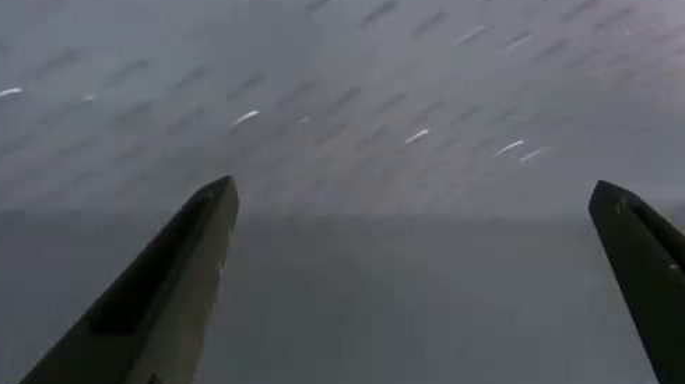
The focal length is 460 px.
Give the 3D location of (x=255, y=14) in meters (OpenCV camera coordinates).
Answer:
(-0.037, -0.077, 0.206)

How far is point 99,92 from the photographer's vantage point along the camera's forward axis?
8.67 inches

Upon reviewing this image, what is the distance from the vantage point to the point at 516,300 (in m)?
0.32

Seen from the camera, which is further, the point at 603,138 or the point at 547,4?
the point at 603,138

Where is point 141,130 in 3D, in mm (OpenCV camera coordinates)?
(-100, -30, 240)

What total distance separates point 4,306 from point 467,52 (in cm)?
26.6

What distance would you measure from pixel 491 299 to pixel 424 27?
0.625 ft

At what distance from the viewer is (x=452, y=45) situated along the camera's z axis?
235 millimetres

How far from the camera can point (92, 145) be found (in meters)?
0.24

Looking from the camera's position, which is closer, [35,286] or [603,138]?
[35,286]

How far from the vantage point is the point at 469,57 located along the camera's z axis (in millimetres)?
243

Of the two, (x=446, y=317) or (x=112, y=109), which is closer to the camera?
(x=112, y=109)

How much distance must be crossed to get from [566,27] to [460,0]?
6.6cm

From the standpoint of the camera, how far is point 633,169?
0.35m

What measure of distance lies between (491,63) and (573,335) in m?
0.20

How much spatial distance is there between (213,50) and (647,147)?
0.32m

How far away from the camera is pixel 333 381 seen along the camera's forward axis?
0.25m

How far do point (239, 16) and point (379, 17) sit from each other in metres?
0.06

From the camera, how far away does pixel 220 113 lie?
242mm

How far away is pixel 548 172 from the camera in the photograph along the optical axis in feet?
1.10

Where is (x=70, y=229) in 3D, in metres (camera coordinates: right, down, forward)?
(-0.152, 0.022, 0.268)
